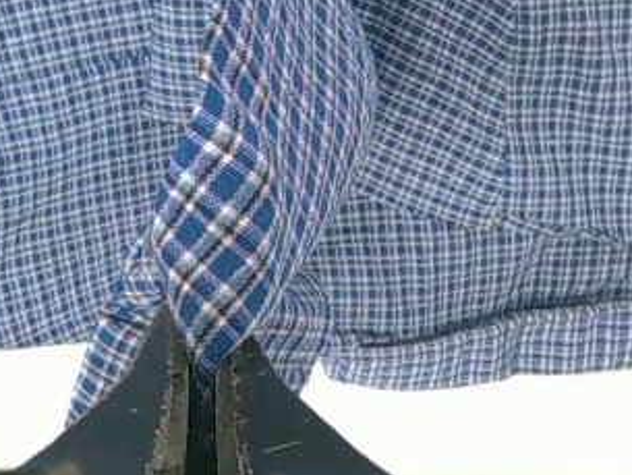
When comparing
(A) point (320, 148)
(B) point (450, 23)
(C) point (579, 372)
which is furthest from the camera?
(C) point (579, 372)

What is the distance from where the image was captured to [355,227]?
0.362 meters

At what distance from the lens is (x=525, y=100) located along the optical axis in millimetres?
344

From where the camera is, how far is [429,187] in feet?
1.171

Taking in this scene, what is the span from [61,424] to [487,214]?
0.749 ft

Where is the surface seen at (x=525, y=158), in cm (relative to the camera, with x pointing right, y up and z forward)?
(8.7, 3.3, 35.4)

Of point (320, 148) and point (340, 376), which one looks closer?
point (320, 148)

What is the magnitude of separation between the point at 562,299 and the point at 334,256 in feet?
0.349

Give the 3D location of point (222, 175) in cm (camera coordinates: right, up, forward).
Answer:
(-1.6, 1.0, 13.4)

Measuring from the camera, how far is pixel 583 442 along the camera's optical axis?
425 millimetres

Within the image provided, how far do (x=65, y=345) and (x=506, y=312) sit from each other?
0.680 ft

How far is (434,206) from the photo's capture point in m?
0.360

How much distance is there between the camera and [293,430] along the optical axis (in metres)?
0.089

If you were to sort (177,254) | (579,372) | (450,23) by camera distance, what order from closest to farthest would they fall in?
1. (177,254)
2. (450,23)
3. (579,372)

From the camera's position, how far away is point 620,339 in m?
0.389

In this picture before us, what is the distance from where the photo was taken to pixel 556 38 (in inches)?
13.24

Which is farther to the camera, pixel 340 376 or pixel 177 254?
pixel 340 376

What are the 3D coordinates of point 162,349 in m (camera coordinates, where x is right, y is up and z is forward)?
(-0.023, -0.016, 0.117)

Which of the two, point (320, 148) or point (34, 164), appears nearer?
point (320, 148)

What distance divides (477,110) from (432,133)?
0.067 ft

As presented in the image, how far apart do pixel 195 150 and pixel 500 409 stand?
0.317 meters

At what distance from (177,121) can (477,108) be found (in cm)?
12.5

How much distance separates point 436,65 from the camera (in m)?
0.336
